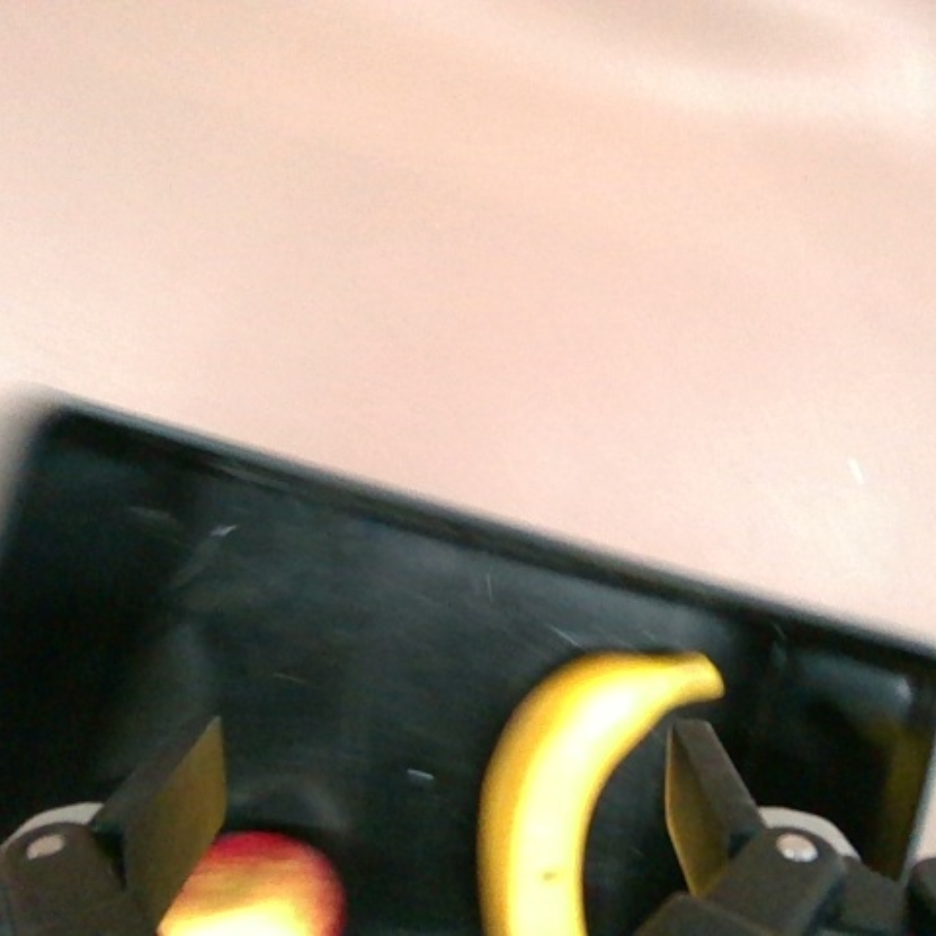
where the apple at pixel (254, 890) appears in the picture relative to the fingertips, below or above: below
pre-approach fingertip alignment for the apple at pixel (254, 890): left by 7.5 centimeters and down by 9.4 centimeters
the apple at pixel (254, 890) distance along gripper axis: 9.6 centimeters
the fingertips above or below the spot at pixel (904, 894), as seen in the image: above
